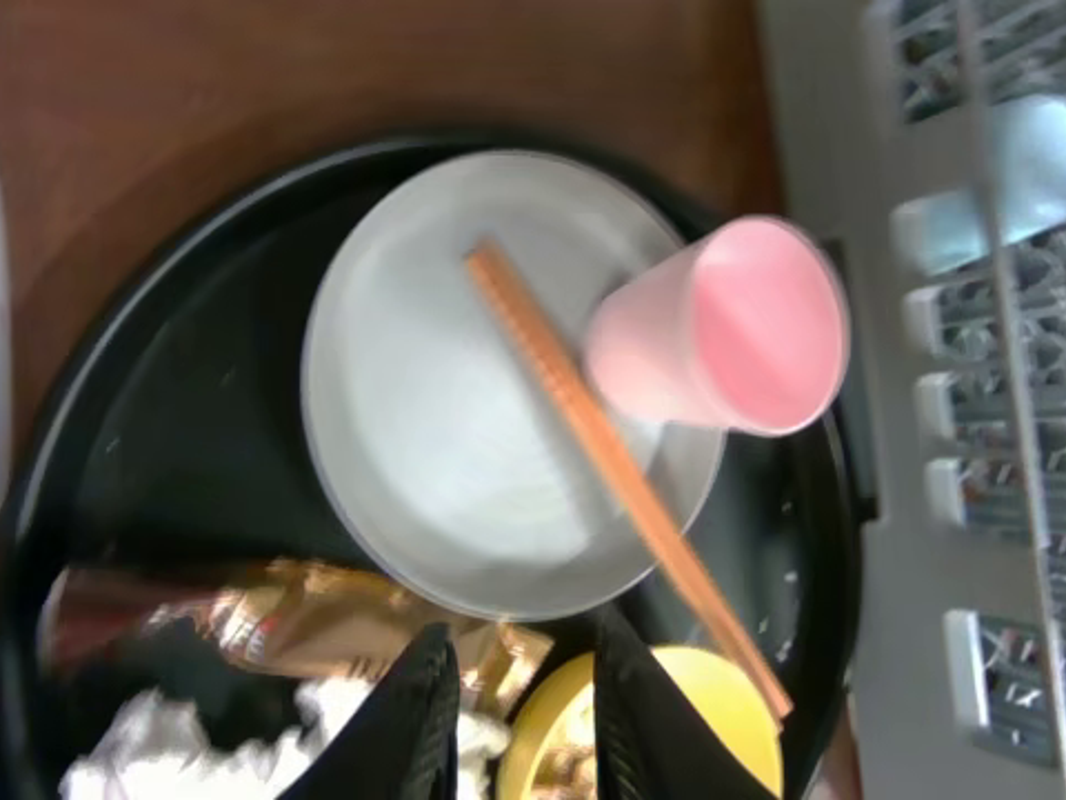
Q: In a swap of the pink cup at [696, 374] and the light-blue cup at [1051, 167], is the light-blue cup at [1051, 167]'s trip across the image toward the left or right?
[a] left [b] right
A: a
Q: Tapping the yellow bowl at [711, 678] on its left edge sends it which way, away from the centre or toward the centre of the image?
[a] toward the centre [b] away from the centre
A: b
Q: Which of the light-blue cup at [1051, 167] or the pink cup at [696, 374] sits with a smaller gap to the image's lower border?
[a] the light-blue cup [b] the pink cup
A: b
Q: Which way, right or left in the camera's view, would the light-blue cup at [1051, 167] move if kicked on the side turned away from the pink cup at [696, 374]?
[a] right [b] left
A: b
